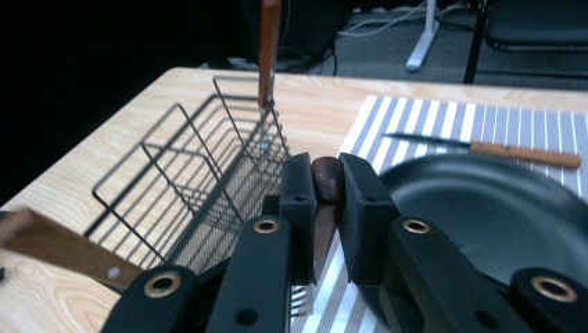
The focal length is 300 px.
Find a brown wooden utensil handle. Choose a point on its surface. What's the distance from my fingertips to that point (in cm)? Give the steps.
Where the fingertips would meet: at (317, 183), depth ≈ 11.2 cm
Brown wooden utensil handle: at (43, 240), depth ≈ 12.5 cm
Forward = object depth − fingertip depth = 12.5 − 11.2 = 1.3 cm
Right of the fingertips ≈ -11.3 cm
Down from the fingertips ≈ 2.5 cm
Total distance = √(forward² + right² + down²) = √(1.3² + (-11.3)² + 2.5²) = 11.6 cm
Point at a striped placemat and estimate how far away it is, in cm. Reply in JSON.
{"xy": [549, 129], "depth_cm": 35.1}
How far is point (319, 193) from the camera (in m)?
0.095
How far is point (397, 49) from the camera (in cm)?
169.3
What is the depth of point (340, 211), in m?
0.097
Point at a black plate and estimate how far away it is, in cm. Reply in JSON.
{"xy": [511, 218], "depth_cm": 28.2}
